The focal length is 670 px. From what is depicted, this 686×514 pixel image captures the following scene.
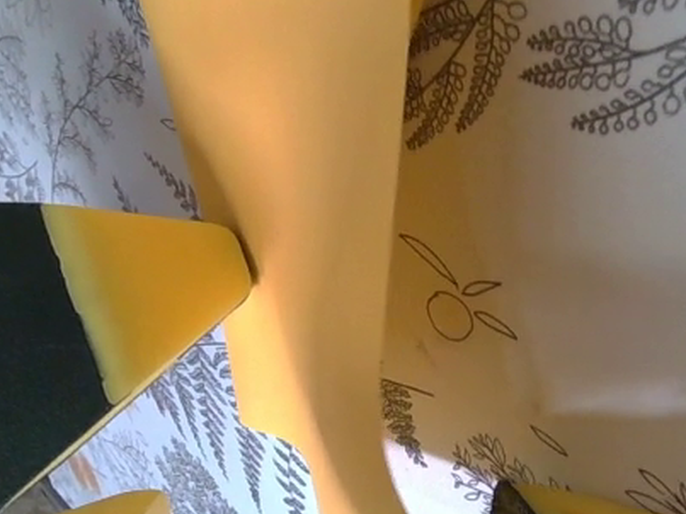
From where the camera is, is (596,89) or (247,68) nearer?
(596,89)

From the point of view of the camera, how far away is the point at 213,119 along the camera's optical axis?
12.2 centimetres

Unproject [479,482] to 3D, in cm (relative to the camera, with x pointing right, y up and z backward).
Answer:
(2.1, -3.5, -10.4)

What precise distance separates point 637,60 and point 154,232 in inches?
3.37

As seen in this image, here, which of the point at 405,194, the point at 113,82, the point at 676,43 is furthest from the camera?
the point at 113,82

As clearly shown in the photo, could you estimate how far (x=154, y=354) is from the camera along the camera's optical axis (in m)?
0.11

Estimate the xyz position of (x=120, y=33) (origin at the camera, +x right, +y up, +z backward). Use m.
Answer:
(-0.051, 0.051, -0.151)

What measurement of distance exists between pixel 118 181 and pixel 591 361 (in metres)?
0.14

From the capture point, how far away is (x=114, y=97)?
0.17 meters

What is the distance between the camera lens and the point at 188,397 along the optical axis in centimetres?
19.8

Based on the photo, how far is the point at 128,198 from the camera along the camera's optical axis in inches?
7.16

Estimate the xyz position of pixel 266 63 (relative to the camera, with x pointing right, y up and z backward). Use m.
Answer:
(-0.012, 0.030, -0.103)

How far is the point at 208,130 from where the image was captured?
0.411 ft

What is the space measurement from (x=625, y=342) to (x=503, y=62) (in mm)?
35

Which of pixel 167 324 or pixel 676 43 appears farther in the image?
pixel 167 324

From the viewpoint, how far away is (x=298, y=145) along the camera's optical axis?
0.339ft

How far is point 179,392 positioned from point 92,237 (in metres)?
0.10

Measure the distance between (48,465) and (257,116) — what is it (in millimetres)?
66

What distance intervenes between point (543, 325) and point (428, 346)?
23mm

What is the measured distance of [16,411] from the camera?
0.10 meters

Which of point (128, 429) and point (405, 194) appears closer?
point (405, 194)

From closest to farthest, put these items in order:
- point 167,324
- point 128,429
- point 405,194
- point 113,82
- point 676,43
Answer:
point 676,43 < point 405,194 < point 167,324 < point 113,82 < point 128,429

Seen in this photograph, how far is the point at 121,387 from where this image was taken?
0.11m
